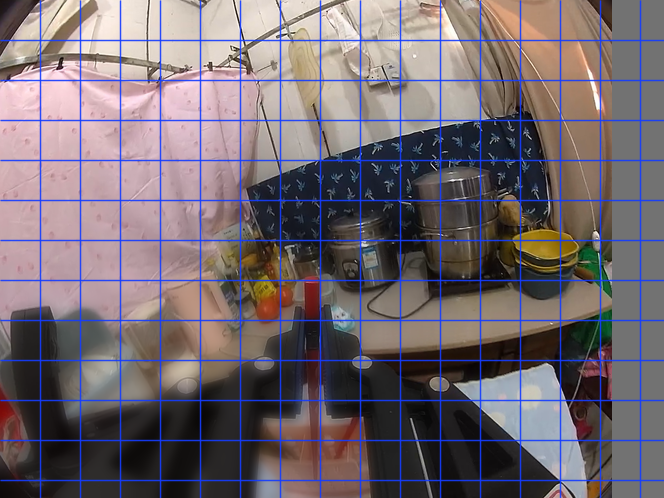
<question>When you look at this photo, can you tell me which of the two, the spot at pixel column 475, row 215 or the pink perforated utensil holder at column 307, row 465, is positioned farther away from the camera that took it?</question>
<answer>The spot at pixel column 475, row 215 sits farther back.</answer>
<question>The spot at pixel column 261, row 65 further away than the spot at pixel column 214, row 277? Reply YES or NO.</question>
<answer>YES</answer>
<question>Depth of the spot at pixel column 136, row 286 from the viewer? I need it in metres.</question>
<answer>I'd say 0.690 metres.</answer>
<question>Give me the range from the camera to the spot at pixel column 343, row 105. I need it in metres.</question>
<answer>The camera is 1.054 metres from the spot at pixel column 343, row 105.</answer>
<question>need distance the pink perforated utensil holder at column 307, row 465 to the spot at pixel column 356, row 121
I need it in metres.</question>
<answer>My estimate is 1.234 metres.</answer>
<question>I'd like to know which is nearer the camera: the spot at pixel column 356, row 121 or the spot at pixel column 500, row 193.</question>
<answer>It looks like the spot at pixel column 500, row 193 is nearer.</answer>
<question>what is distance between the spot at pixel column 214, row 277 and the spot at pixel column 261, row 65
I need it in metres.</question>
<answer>Approximately 1.194 metres.</answer>
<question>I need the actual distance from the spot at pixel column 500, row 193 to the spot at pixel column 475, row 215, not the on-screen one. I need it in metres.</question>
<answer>Just about 0.282 metres.</answer>
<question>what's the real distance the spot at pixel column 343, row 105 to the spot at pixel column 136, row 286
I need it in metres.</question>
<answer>1.162 metres or so.</answer>
